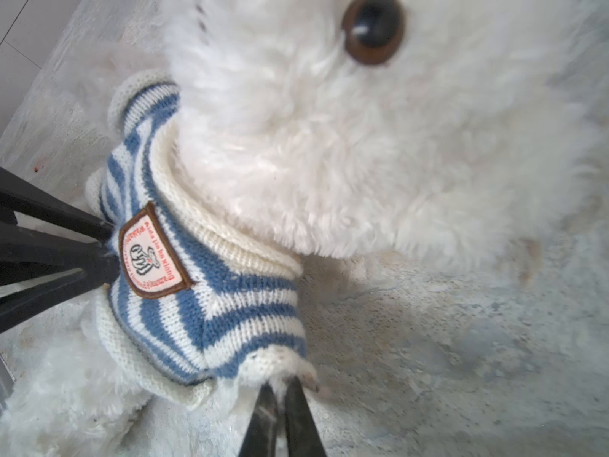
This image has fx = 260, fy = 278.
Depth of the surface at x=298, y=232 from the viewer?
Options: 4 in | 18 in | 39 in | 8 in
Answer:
4 in
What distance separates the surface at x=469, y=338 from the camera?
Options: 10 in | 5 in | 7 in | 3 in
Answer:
5 in
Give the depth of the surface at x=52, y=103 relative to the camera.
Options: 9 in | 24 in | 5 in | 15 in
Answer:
15 in
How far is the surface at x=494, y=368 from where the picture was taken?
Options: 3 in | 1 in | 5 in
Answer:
5 in
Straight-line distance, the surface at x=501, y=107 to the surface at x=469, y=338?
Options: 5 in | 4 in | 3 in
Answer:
4 in
